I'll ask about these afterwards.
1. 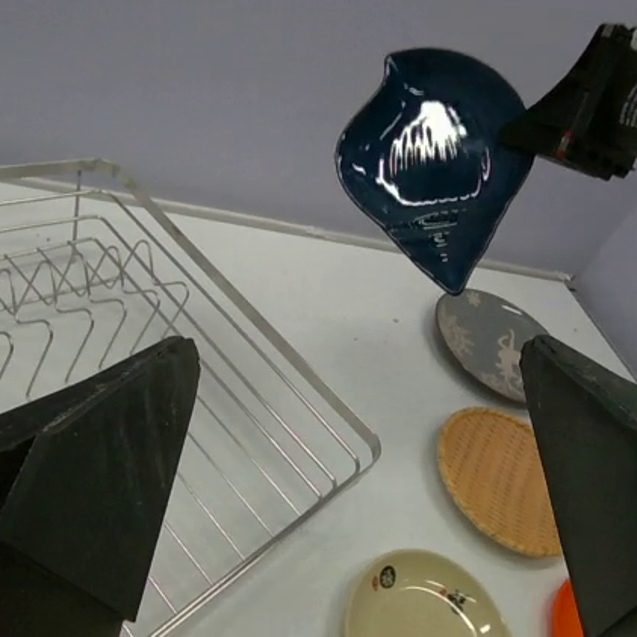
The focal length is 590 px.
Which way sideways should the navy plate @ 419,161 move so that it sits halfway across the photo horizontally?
Left
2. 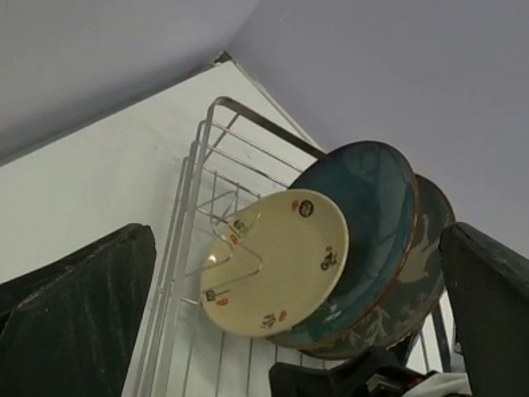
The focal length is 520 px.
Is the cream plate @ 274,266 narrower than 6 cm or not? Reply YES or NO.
NO
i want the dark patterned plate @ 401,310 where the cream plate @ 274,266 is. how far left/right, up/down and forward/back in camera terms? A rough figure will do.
Left 11 cm / up 4 cm / forward 0 cm
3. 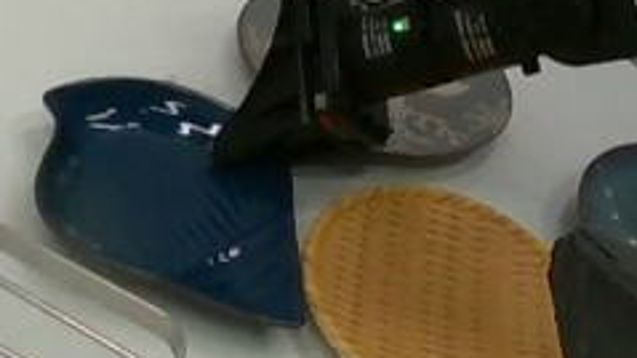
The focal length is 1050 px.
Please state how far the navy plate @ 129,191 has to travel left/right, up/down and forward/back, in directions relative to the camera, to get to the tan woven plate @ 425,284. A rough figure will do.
Right 17 cm / down 6 cm / forward 2 cm
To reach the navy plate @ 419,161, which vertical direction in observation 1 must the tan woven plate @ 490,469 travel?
Up
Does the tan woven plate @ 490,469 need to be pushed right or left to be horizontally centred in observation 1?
Left
